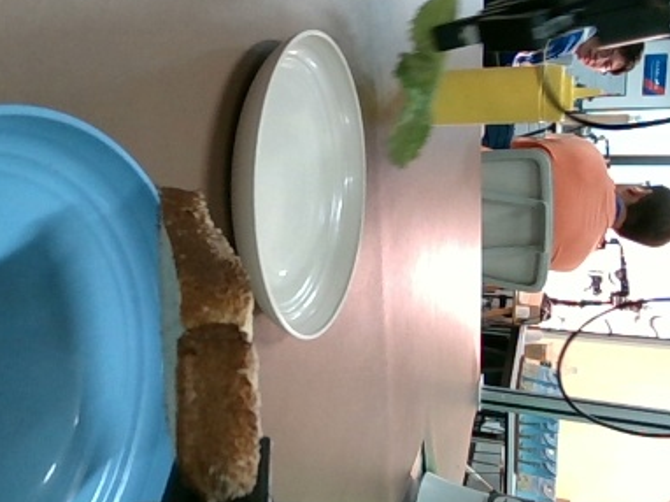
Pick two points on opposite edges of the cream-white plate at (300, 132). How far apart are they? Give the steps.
Physical span ≈ 19.7 cm
Edge pixels: (299, 34), (299, 336)
Span in pixels = 336 - 34 = 302 px
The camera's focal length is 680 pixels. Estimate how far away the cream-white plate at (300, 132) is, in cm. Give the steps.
Depth = focal length * physical span / span in pixels = 680 * 19.7 / 302 = 44.4 cm
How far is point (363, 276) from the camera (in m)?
0.65
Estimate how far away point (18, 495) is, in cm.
23.2
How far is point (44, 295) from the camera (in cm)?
24.3
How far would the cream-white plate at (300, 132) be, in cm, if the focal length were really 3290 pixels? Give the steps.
Depth = focal length * physical span / span in pixels = 3290 * 19.7 / 302 = 214.6 cm
